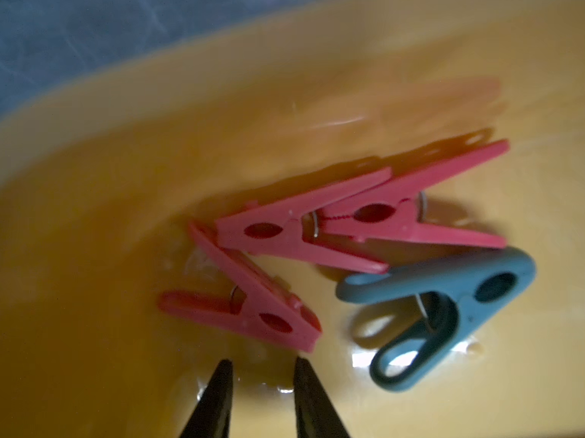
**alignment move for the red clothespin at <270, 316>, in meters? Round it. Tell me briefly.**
The offset is 0.00 metres right and 0.01 metres up.

